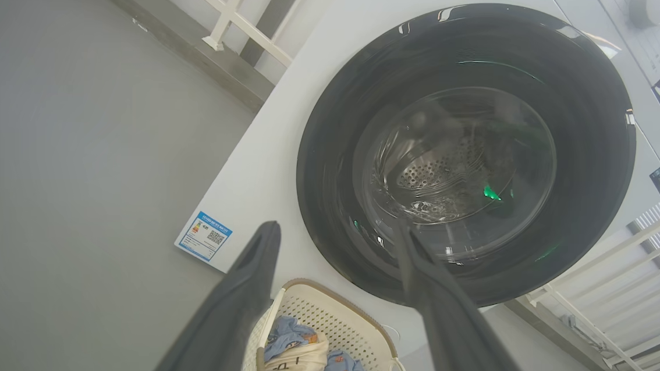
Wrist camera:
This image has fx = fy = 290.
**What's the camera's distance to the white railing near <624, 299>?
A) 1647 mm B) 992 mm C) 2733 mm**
A)

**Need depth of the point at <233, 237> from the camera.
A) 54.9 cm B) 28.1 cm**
A)

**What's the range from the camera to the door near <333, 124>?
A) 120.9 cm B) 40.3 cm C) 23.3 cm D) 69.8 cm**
B)

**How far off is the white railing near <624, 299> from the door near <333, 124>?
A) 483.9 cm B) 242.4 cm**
B)

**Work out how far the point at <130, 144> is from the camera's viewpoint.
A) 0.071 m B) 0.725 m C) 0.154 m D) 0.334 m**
B)

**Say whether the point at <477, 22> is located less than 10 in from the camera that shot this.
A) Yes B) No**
B)

